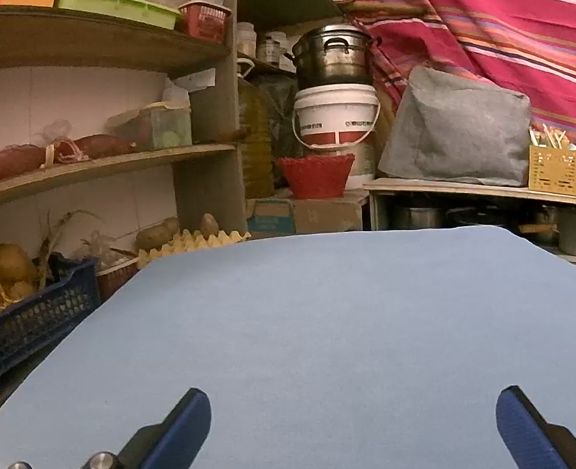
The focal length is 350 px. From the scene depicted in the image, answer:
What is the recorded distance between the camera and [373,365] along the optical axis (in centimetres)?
26.0

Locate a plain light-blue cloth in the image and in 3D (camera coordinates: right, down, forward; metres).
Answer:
(339, 344), at (0.045, 0.098, 0.297)

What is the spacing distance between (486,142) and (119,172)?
3.437 ft

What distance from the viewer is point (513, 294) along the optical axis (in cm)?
34.1

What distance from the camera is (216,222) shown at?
106.8 centimetres

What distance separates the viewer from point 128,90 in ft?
2.921

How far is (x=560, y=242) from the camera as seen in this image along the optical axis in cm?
84.5

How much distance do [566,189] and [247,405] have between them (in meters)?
0.968

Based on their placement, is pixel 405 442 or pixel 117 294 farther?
pixel 117 294

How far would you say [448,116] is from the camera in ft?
3.031

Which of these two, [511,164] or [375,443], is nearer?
[375,443]

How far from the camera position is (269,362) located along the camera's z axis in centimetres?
28.5

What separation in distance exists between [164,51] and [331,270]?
75.5 centimetres

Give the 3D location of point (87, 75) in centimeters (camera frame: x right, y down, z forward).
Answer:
(-54.7, -43.4, 74.8)

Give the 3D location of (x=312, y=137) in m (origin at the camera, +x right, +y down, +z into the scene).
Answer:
(0.077, -0.340, 1.187)

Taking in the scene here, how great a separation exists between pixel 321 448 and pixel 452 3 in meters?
1.460

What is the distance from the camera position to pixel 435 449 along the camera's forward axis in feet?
0.533

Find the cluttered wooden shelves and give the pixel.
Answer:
(67, 163)

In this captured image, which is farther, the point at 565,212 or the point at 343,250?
the point at 565,212
